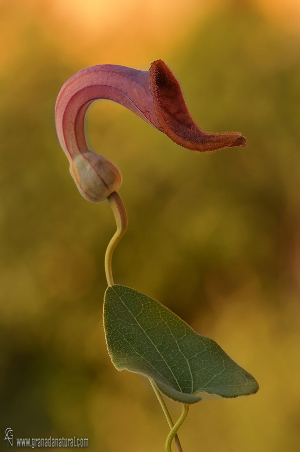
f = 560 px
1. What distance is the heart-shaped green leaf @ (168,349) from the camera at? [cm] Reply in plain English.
Measured from the camera, the heart-shaped green leaf @ (168,349) is 10.3 cm away.
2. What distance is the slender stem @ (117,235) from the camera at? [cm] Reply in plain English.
Measured from the camera, the slender stem @ (117,235) is 10.1 cm away.
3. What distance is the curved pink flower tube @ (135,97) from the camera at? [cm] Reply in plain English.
Measured from the camera, the curved pink flower tube @ (135,97) is 9.4 cm away.
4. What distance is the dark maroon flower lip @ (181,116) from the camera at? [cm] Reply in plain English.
Measured from the camera, the dark maroon flower lip @ (181,116) is 9.6 cm away.
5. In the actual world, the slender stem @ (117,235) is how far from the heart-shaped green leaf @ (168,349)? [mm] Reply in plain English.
The heart-shaped green leaf @ (168,349) lies at a distance from the slender stem @ (117,235) of about 23 mm.
